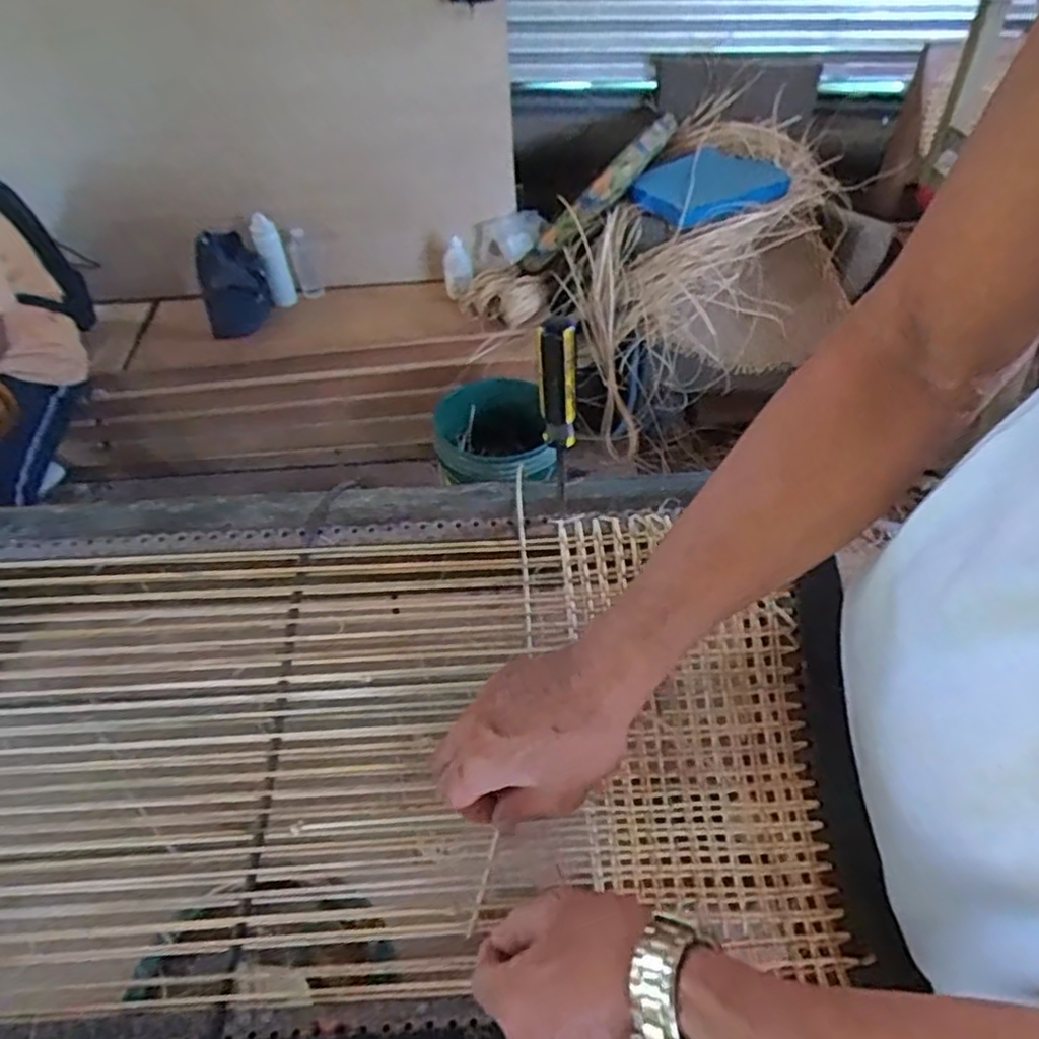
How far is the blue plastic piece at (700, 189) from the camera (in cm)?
164.9
